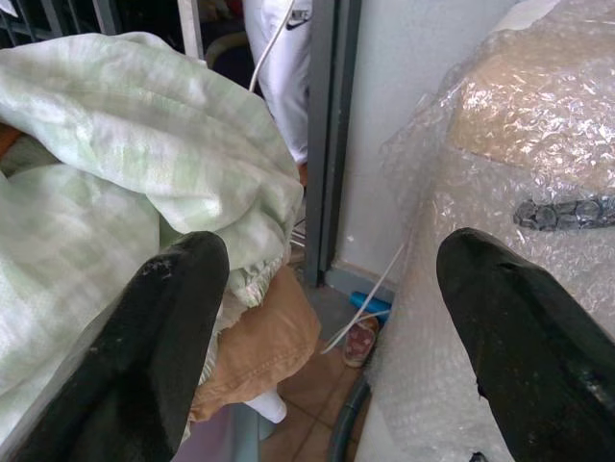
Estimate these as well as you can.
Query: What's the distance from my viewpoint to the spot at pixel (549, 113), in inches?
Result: 8.2 inches.
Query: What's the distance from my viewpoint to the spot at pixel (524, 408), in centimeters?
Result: 6.8 centimeters.
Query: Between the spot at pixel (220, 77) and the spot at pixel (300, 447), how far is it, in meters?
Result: 0.814 meters.
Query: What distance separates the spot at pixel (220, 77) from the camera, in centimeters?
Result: 24.0 centimeters.
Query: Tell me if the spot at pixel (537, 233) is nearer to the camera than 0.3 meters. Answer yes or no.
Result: Yes.
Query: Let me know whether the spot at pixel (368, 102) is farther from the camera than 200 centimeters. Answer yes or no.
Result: No.
